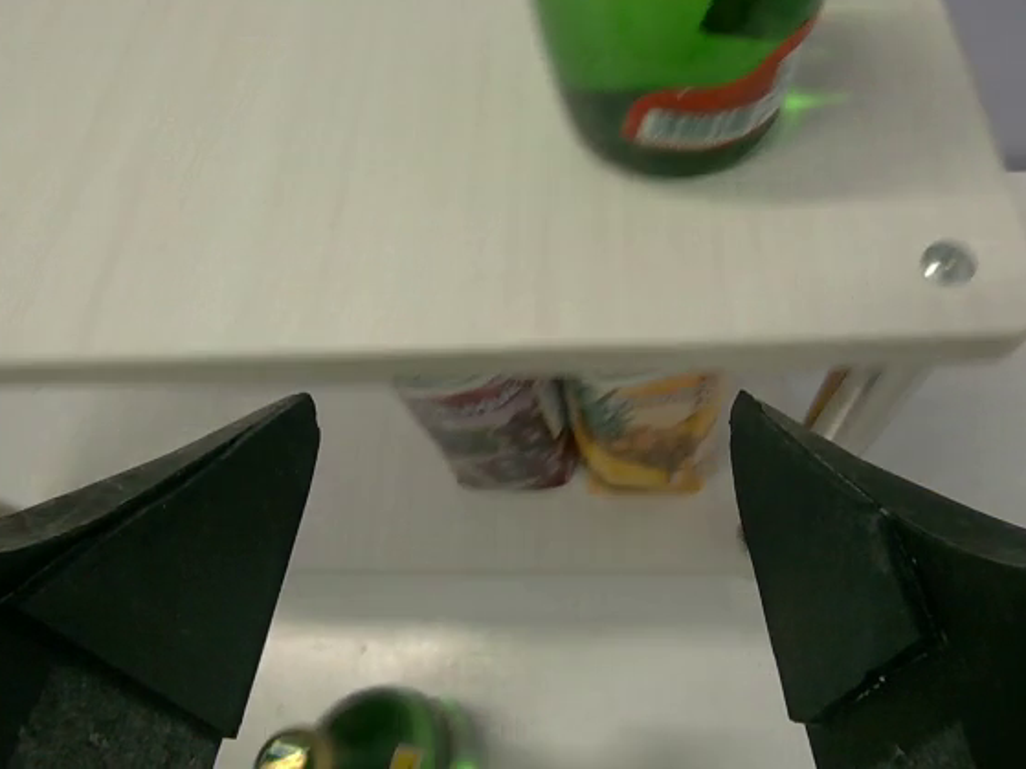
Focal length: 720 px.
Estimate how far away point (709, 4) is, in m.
0.142
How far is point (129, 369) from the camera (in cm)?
18.6
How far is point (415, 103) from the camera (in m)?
0.215
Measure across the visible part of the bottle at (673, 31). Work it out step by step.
Real size ≈ 5.9 cm
Opposite edges: (544, 31), (810, 31)
Size in pixels = 810 - 544 = 266 px
